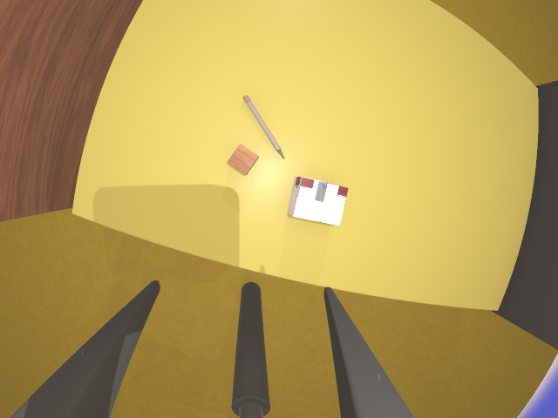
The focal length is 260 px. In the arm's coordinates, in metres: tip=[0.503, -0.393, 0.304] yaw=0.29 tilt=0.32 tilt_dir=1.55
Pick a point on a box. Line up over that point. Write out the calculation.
Box: at (317, 200)
Going straight down, the gripper lands at: (249, 210)
Error right in the picture ~ 0.102 m
Error up in the picture ~ 0.022 m
Picture right, in the arm's axes = (cos(yaw), sin(yaw)) = (cos(0.29), sin(0.29)) = (0.958, 0.286)
Picture up, in the arm's axes = (-sin(yaw), cos(yaw)) = (-0.286, 0.958)
Move = error right * picture right + error up * picture up = 0.102 * (0.958, 0.286) + 0.022 * (-0.286, 0.958) = (0.091, 0.050) m
Goal = tip + move = (0.503, -0.393) + (0.091, 0.050) = (0.594, -0.343) m
Length of the move = sqrt(0.091**2 + 0.050**2) = 0.104 m
Lined up to begin with (within 0.02 m)? 0.104 >= 0.02, so no
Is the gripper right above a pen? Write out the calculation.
Pen: at (263, 124)
Going straight down, the gripper lands at: (249, 210)
Error right in the picture ~ 0.023 m
Error up in the picture ~ 0.146 m
Picture right, in the arm's axes = (cos(yaw), sin(yaw)) = (cos(0.29), sin(0.29)) = (0.958, 0.286)
Picture up, in the arm's axes = (-sin(yaw), cos(yaw)) = (-0.286, 0.958)
Move = error right * picture right + error up * picture up = 0.023 * (0.958, 0.286) + 0.146 * (-0.286, 0.958) = (-0.020, 0.146) m
Goal = tip + move = (0.503, -0.393) + (-0.020, 0.146) = (0.483, -0.247) m
Length of the move = sqrt((-0.020)**2 + 0.146**2) = 0.147 m
Lined up (within 0.02 m)? 0.147 >= 0.02, so no
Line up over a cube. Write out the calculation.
Cube: at (243, 158)
Going straight down, the gripper lands at: (249, 210)
Error right in the picture ~ -0.009 m
Error up in the picture ~ 0.085 m
Picture right, in the arm's axes = (cos(yaw), sin(yaw)) = (cos(0.29), sin(0.29)) = (0.958, 0.286)
Picture up, in the arm's axes = (-sin(yaw), cos(yaw)) = (-0.286, 0.958)
Move = error right * picture right + error up * picture up = -0.009 * (0.958, 0.286) + 0.085 * (-0.286, 0.958) = (-0.033, 0.079) m
Goal = tip + move = (0.503, -0.393) + (-0.033, 0.079) = (0.470, -0.314) m
Length of the move = sqrt((-0.033)**2 + 0.079**2) = 0.086 m
Lined up to begin with (within 0.02 m)? 0.086 >= 0.02, so no
